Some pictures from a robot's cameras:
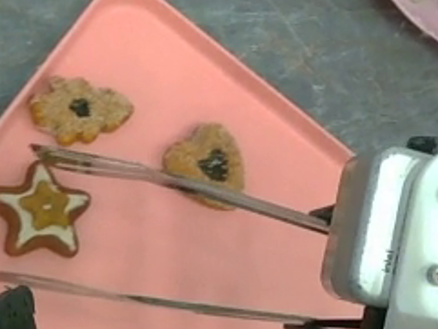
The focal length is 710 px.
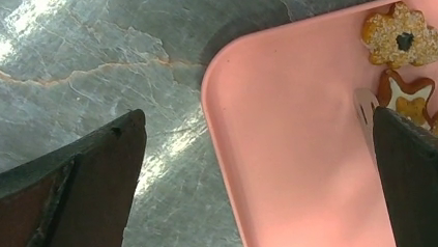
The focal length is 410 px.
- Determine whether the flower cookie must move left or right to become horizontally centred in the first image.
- right
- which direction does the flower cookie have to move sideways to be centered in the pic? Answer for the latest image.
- left
